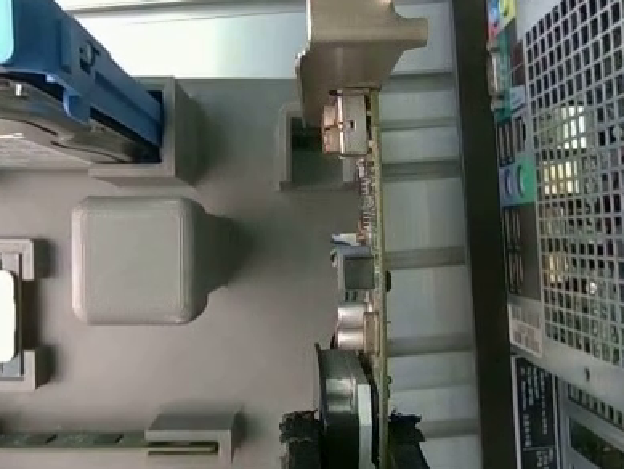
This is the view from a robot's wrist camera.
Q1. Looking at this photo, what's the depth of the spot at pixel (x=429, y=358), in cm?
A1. about 29 cm

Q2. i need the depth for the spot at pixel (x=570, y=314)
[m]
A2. about 0.21 m

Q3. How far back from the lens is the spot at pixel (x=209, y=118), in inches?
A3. about 11 in

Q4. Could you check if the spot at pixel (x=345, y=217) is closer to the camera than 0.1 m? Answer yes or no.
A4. no

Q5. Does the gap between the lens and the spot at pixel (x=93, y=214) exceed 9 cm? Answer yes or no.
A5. yes

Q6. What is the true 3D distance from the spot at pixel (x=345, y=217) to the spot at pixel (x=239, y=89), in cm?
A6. about 7 cm

